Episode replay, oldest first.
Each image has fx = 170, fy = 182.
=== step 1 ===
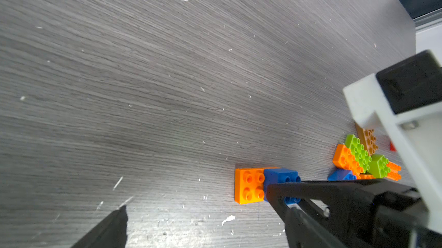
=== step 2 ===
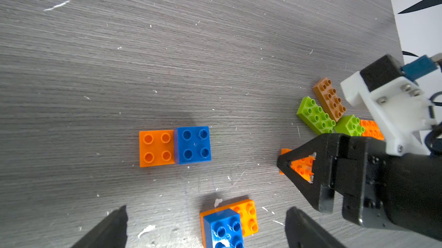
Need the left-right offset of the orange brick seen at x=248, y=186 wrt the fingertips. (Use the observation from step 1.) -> Taken left-right from the claw, the orange brick seen at x=248, y=186 is located 4.9 cm right.
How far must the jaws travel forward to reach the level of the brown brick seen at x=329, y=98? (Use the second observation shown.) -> Ignoring sideways offset, the brown brick seen at x=329, y=98 is ahead of the fingertips along the gripper's pointing direction by 19.6 cm.
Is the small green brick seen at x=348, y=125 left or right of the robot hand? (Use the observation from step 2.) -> To grasp the small green brick seen at x=348, y=125, the jaws have to slide right.
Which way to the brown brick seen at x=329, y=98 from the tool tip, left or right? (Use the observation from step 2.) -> To grasp the brown brick seen at x=329, y=98, the jaws have to slide right.
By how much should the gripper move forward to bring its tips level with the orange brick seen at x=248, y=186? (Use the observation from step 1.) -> Measured along the approach axis, the fingertips are short of the orange brick seen at x=248, y=186 by 7.0 cm.
